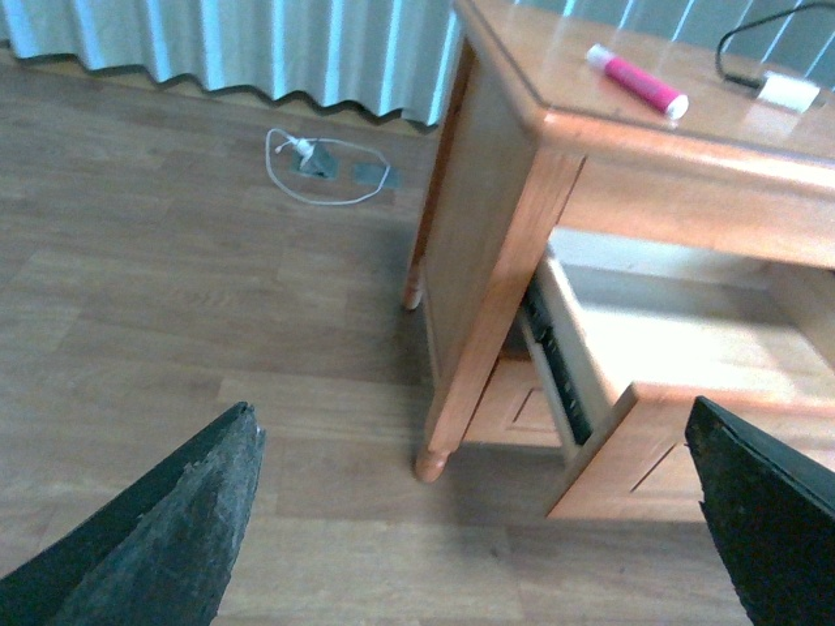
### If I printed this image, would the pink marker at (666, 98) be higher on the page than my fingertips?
Yes.

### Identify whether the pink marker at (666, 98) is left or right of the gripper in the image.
Right.

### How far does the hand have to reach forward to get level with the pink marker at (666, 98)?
33.2 centimetres.

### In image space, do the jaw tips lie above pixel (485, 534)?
Yes.

